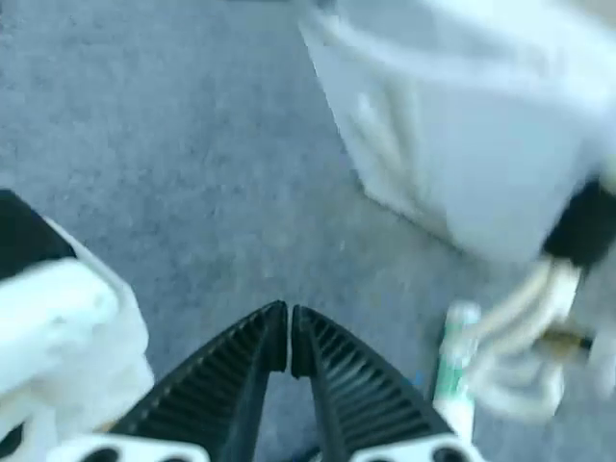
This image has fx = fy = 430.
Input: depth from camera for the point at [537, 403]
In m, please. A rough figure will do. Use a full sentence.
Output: Relative to the camera, the point at [537, 403] sits at a depth of 0.24m.
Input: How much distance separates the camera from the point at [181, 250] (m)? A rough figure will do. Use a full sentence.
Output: Judging by eye, the point at [181, 250] is 0.26m from the camera.
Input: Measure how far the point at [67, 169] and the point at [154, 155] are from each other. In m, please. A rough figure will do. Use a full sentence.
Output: The 3D distance between the point at [67, 169] and the point at [154, 155] comes to 0.06m.
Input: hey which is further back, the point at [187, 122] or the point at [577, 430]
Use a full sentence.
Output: When the point at [187, 122] and the point at [577, 430] are compared by camera distance, the farther is the point at [187, 122].
